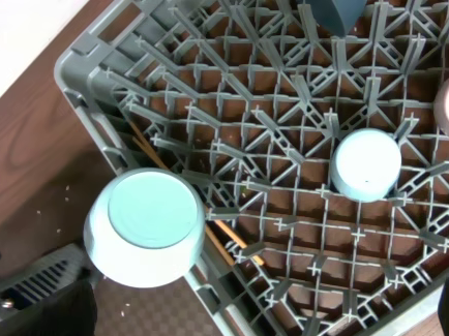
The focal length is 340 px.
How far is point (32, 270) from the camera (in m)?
0.27
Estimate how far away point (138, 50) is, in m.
0.46
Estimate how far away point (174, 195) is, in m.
0.33
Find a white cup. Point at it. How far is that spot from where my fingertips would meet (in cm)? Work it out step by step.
Where the fingertips would meet: at (268, 307), depth ≈ 9.5 cm
White cup: at (144, 226), depth ≈ 30.1 cm
Ahead = object depth - fingertip depth = 30.1 - 9.5 = 20.6 cm
Right of the fingertips ≈ -11.1 cm
Down from the fingertips ≈ 0.3 cm
Total distance = sqrt(ahead^2 + right^2 + down^2) = sqrt(20.6^2 + (-11.1)^2 + 0.3^2) = 23.4 cm
